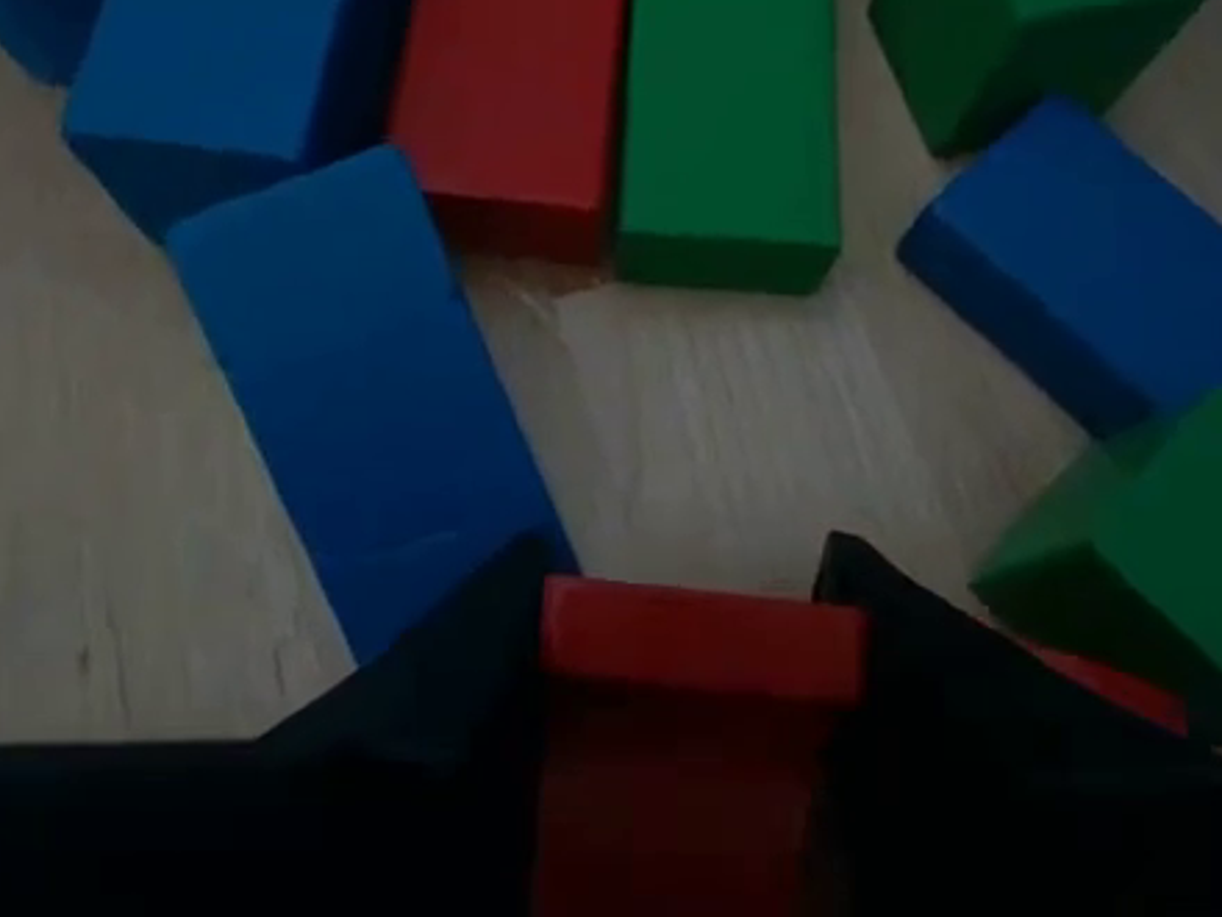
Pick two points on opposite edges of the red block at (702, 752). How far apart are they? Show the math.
True span: about 2.7 cm
Edges: (545, 746), (829, 757)
Apparent span = sqrt((829 - 545)^2 + (757 - 746)^2) = 284 px
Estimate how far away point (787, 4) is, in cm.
13.2
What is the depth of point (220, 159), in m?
0.106
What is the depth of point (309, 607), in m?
0.116
